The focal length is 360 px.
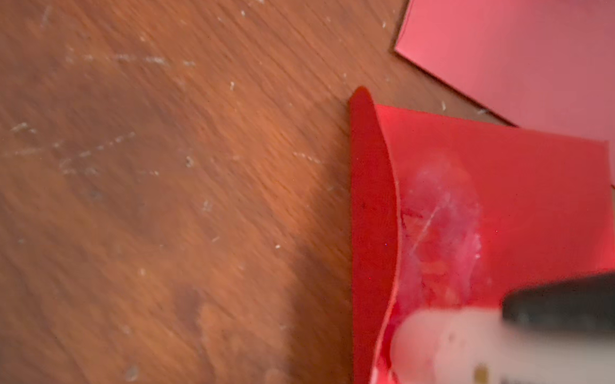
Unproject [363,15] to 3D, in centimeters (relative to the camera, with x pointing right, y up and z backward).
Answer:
(2.0, 5.5, -12.7)

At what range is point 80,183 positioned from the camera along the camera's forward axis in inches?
3.85

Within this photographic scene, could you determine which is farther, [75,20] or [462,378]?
[75,20]

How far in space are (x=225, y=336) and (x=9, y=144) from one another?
0.217ft

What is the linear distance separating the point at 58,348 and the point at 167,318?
2.3 cm

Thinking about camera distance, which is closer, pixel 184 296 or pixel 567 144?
pixel 184 296

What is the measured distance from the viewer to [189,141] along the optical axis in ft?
0.34

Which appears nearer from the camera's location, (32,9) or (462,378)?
(462,378)

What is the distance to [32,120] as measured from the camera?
0.10 metres

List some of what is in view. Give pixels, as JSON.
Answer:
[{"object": "envelope", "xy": [516, 191]}]

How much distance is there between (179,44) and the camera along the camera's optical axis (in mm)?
112

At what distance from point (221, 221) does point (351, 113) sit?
0.05 m

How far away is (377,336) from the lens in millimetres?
87

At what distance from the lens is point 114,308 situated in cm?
9.2

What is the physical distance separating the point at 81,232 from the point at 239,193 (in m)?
0.04

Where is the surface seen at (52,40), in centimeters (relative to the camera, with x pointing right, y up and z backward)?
(-6.3, 3.5, -10.5)

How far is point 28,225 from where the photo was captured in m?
0.09

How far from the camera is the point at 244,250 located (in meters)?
0.10
